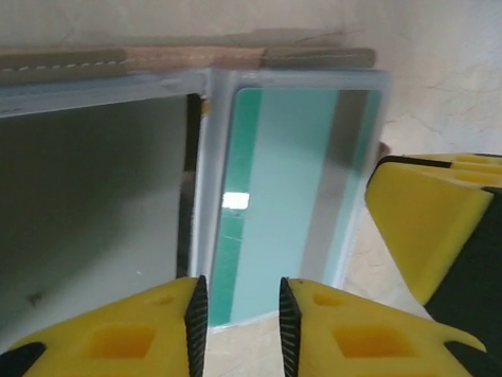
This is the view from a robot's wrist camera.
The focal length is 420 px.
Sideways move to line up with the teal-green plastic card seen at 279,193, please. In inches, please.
Right 0.5 inches
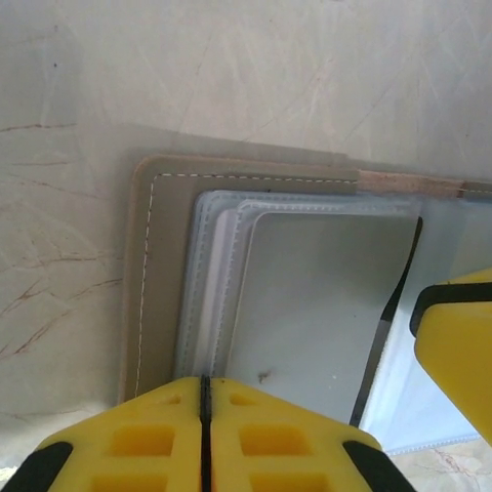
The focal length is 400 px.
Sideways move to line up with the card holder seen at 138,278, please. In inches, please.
Left 0.6 inches
